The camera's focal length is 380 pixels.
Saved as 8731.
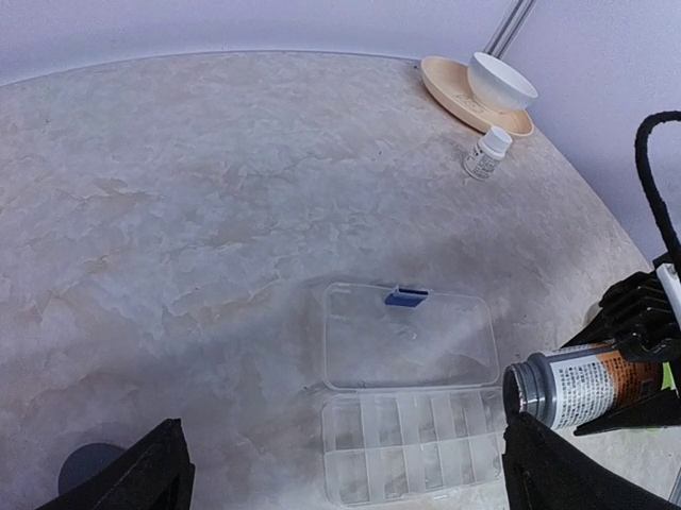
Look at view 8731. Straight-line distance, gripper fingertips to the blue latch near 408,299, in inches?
Approximately 6.8 inches.
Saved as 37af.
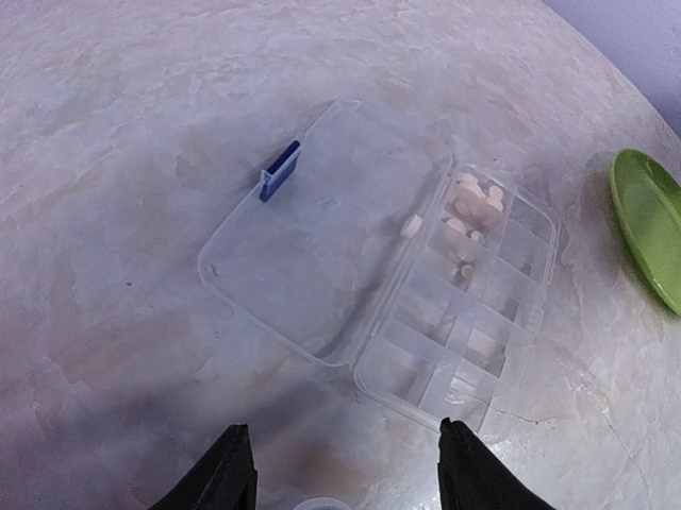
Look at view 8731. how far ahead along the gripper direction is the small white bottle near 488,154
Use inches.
Approximately 12.7 inches.
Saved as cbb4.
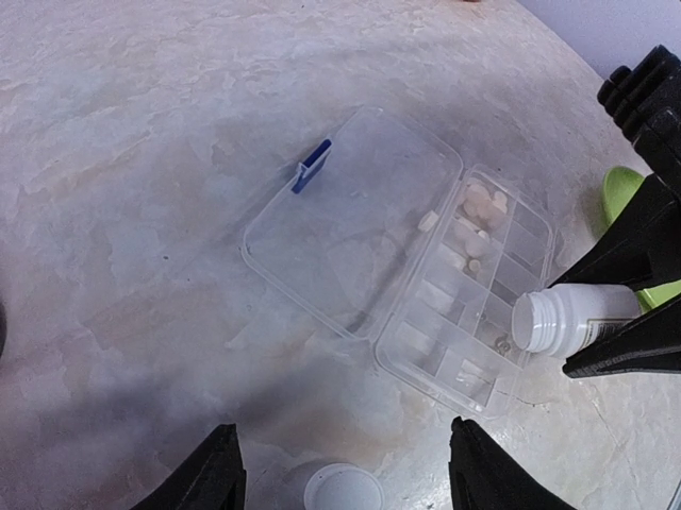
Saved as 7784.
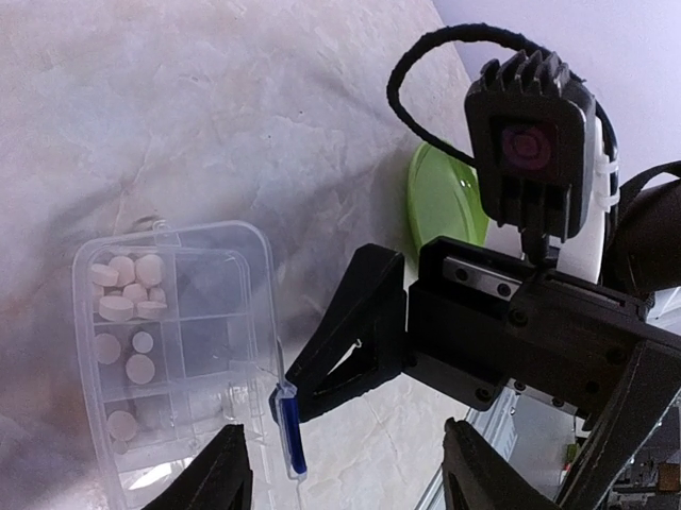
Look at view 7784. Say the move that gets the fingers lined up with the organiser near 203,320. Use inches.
Left by 2.2 inches; up by 0.1 inches.
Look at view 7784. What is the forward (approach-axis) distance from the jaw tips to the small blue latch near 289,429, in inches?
Approximately 0.6 inches.
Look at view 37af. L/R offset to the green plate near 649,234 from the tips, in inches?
Right by 9.1 inches.
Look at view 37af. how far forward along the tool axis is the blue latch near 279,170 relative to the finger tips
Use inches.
Approximately 3.9 inches.
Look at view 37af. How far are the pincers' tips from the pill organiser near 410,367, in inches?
Approximately 2.4 inches.
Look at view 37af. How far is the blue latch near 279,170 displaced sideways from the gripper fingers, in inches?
Left by 1.1 inches.
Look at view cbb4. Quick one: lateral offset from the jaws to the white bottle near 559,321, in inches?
Right by 3.4 inches.
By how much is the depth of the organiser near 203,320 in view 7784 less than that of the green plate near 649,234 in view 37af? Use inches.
2.9 inches.
